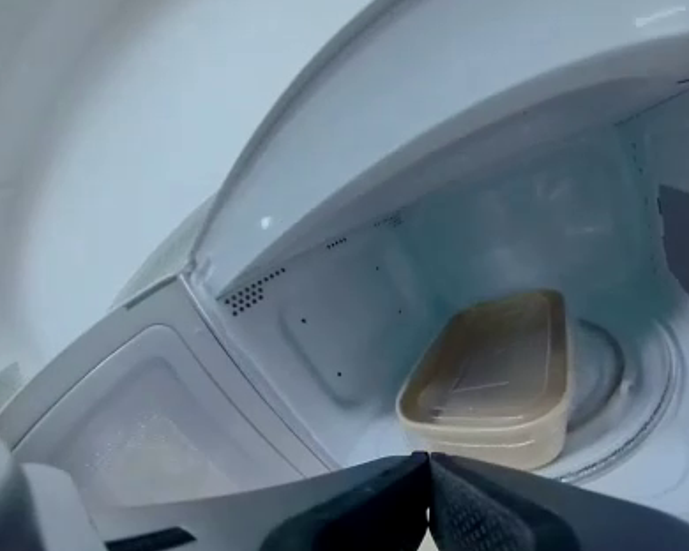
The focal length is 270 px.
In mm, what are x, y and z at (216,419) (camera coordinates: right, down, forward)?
(-101, 101, 184)

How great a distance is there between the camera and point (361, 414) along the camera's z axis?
24.6 centimetres

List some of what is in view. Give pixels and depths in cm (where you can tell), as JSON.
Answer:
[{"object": "food container", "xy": [490, 380]}, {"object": "turntable", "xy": [636, 387], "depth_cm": 10.0}]

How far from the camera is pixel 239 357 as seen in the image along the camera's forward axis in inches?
7.86

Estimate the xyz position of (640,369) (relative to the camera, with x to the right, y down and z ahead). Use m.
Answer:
(0.209, 0.062, 0.107)

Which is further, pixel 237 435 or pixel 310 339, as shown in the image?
pixel 310 339

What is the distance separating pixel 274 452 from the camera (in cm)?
19.7

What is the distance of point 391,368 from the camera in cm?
28.8

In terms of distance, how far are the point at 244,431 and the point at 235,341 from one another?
0.229ft

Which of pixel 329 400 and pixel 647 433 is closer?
pixel 647 433

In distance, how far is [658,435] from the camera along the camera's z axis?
6.5 cm

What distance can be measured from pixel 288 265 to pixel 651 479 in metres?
0.301

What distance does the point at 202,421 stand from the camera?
0.179 metres

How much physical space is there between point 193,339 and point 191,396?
1.56 inches

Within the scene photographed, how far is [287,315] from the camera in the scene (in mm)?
233

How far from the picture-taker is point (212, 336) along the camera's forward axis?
19.4 centimetres

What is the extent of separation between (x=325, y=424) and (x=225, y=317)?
0.410 feet
